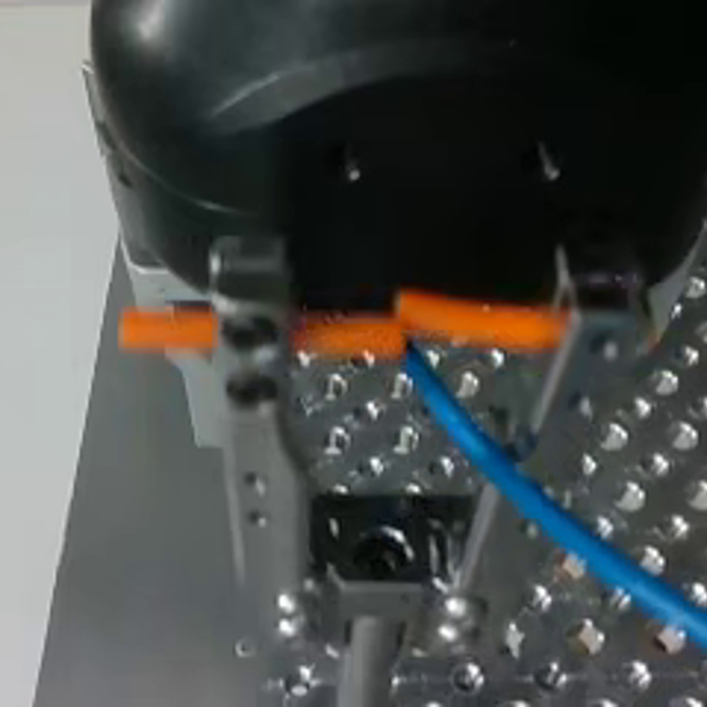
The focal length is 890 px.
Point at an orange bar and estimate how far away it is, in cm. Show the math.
Position in the image: (472, 322)
Edge pixels: (398, 312), (564, 333)
Size in the image = sqrt((564 - 398)^2 + (333 - 312)^2) = 167 px
Real size: about 1.3 cm
Distance from the camera = focal length * real size / size in the image = 890 * 1.3 / 167 = 6.9 cm
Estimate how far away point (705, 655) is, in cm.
21.9
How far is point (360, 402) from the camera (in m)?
0.266
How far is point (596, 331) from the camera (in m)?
0.065
